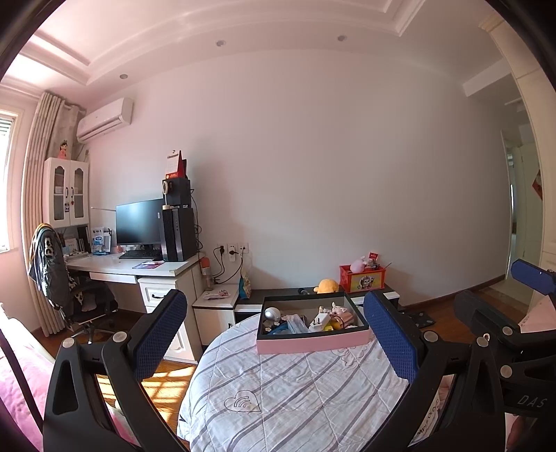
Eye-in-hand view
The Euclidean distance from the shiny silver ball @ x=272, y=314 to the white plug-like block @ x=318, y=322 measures 13 cm.
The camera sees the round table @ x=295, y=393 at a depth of 32 cm.
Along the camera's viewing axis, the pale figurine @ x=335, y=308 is 59 cm out.
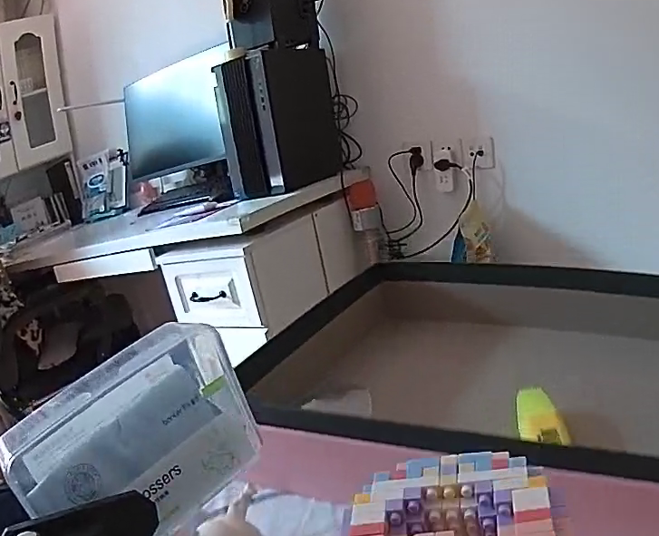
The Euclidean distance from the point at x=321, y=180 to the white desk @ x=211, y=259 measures 40 cm.
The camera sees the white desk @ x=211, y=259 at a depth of 127 cm.
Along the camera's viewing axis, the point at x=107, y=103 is 218 cm out.
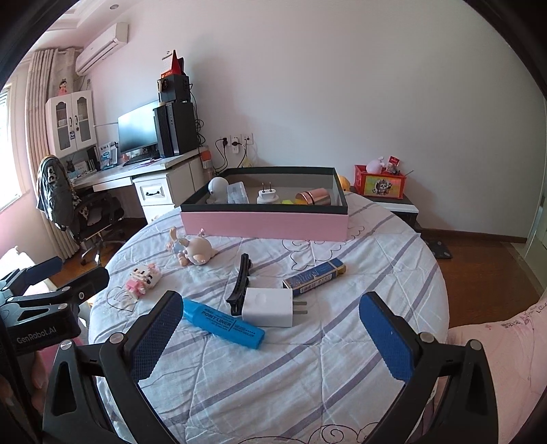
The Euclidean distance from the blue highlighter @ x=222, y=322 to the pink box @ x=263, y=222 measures 18 cm.
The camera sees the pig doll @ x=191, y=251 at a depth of 28 cm.
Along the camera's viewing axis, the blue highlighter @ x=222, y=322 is 19 cm out.
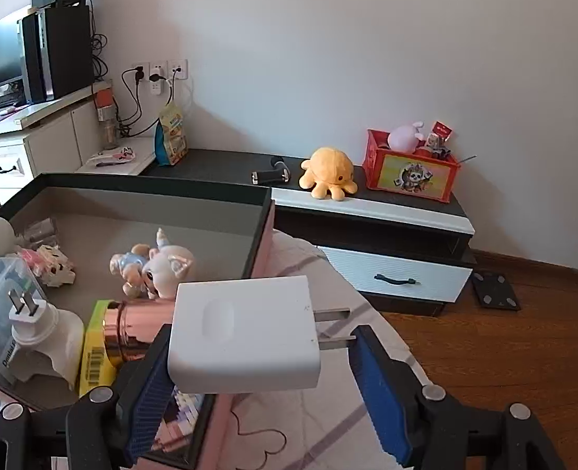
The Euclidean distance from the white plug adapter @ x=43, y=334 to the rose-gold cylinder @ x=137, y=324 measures 6 cm.
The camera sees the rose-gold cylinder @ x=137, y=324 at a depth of 17 cm.
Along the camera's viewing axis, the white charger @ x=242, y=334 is 10 cm out.
